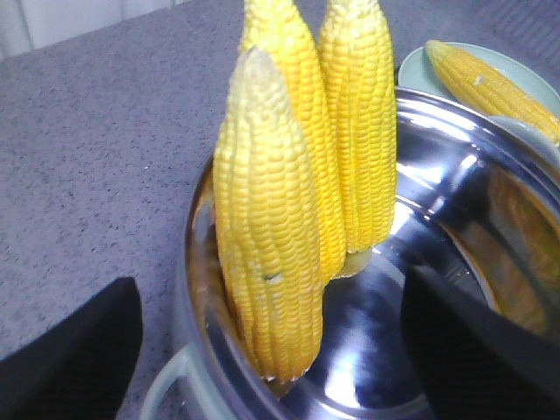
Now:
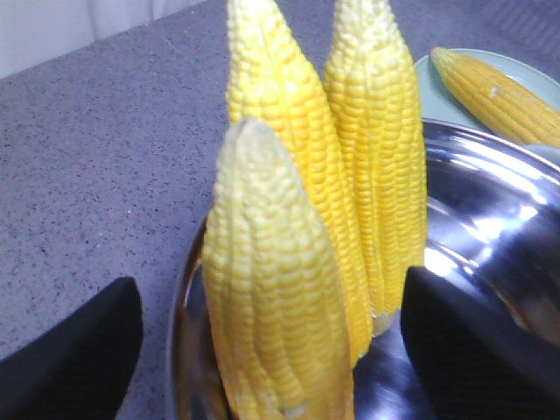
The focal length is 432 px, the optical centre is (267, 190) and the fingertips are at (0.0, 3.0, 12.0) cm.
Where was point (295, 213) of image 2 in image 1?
[283, 120]
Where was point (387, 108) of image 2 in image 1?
[364, 66]
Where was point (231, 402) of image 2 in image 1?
[227, 279]
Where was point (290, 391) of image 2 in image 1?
[271, 260]
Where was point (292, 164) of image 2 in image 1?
[283, 85]
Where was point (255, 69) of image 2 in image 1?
[263, 25]
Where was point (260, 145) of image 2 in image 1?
[261, 65]
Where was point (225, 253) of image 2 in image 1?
[231, 148]
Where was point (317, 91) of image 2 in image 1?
[309, 46]
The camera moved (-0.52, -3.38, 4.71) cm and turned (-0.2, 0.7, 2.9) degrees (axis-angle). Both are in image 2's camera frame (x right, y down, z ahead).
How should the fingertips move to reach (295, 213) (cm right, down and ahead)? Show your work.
Match in image 1: (283, 120)
Lens distortion: small
With the camera's turn undone = (283, 120) rotated by (0.2, -0.7, -2.9) degrees = (274, 118)
Shift in y = 118 - 213 = -95 px
Pixels from centre = 118 - 190 = -72 px
Depth = (focal length * move down - pixels from centre * move ahead) / shift = (432 * (-3.38) - (-72) * 4.71) / (-95) = (-1460.16 - (-339.12)) / (-95) = -1121.04 / (-95) = 11.8 cm
Right of the camera = (x - centre x) * depth / focal length = (295 - 267) * 11.8 / 432 = 0.8 cm
Down from the camera = (y - centre y) * depth / focal length = (213 - 190) * 11.8 / 432 = 0.6 cm
Offset = (right, down, depth) - fingertips = (0.8, 0.6, 11.8) - (0.0, 3.0, 12.0) = (0.8, -2.4, -0.2) cm
Between the fingers? no
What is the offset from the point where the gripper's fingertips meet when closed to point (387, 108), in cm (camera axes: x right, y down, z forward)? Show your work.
Match in image 1: (364, 66)
Lens distortion: small
With the camera's turn undone = (364, 66) rotated by (0.2, -0.7, -2.9) degrees = (352, 60)
Shift in y = 60 - 108 = -48 px
Pixels from centre = 60 - 190 = -130 px
Depth = (focal length * move down - pixels from centre * move ahead) / shift = (432 * (-3.38) - (-130) * 4.71) / (-48) = (-1460.16 - (-612.3)) / (-48) = -847.86 / (-48) = 17.7 cm
Right of the camera = (x - centre x) * depth / focal length = (387 - 267) * 17.7 / 432 = 4.9 cm
Down from the camera = (y - centre y) * depth / focal length = (108 - 190) * 17.7 / 432 = -3.4 cm
Offset = (right, down, depth) - fingertips = (4.9, -3.4, 17.7) - (0.0, 3.0, 12.0) = (4.9, -6.4, 5.7) cm
Between the fingers? no
